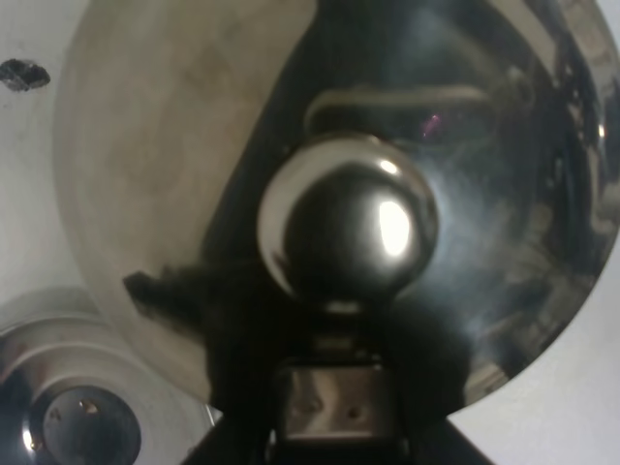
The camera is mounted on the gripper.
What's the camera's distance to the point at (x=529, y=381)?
0.188 m

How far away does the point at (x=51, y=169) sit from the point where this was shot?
0.188 m

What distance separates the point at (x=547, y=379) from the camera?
0.187 m

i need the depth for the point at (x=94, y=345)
0.196 m

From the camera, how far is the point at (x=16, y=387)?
0.200 m

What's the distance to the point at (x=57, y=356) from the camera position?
0.198 m

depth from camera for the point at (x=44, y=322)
0.198 m

